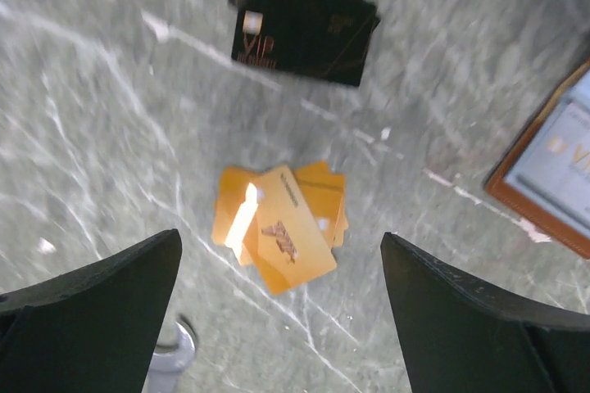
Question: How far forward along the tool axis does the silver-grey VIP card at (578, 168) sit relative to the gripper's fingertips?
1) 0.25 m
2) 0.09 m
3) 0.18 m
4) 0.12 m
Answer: 2)

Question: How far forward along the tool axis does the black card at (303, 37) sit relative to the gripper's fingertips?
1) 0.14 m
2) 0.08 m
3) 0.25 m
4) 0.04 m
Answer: 1)

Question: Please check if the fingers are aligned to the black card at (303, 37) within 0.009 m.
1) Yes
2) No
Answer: 2)

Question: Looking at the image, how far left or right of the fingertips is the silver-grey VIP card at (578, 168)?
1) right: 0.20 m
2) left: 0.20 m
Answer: 1)

